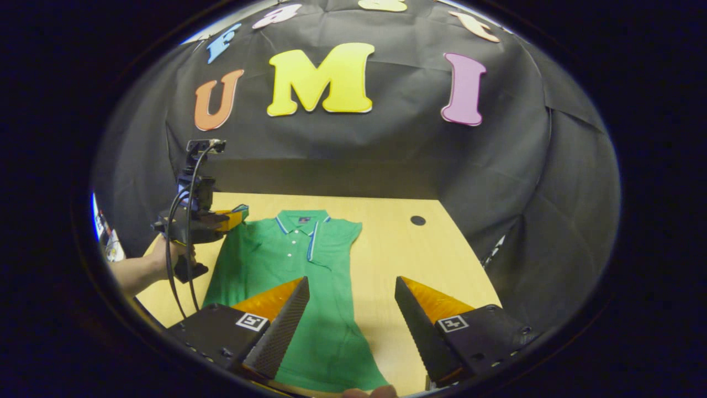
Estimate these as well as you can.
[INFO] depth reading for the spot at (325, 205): 62.3 centimeters.
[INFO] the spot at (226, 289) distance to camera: 27.1 centimeters.
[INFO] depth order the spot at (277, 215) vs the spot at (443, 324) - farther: The spot at (277, 215).
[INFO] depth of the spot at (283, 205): 60.7 centimeters.
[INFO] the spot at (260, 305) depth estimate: 8.5 centimeters.
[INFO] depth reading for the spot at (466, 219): 62.4 centimeters.
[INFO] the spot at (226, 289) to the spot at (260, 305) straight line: 32.5 centimeters.
